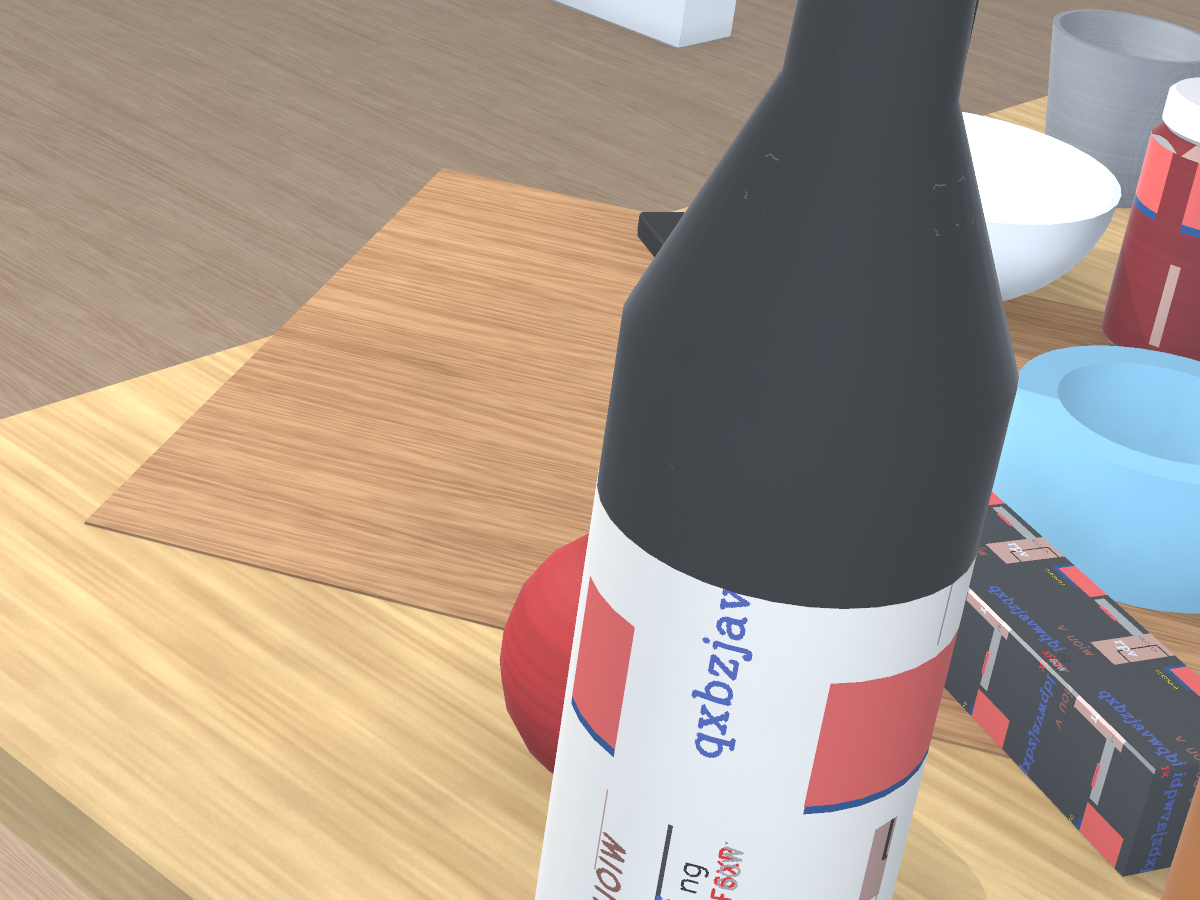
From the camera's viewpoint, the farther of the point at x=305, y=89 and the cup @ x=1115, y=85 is the point at x=305, y=89.
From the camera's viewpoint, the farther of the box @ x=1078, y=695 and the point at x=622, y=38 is the point at x=622, y=38.
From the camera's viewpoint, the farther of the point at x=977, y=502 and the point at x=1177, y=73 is the point at x=1177, y=73.
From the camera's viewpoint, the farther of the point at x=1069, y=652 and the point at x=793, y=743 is the point at x=1069, y=652.
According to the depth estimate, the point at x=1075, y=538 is 0.71 m from the camera.
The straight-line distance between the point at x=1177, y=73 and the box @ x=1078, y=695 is 0.51 m.
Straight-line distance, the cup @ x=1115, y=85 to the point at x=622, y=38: 2.75 m.
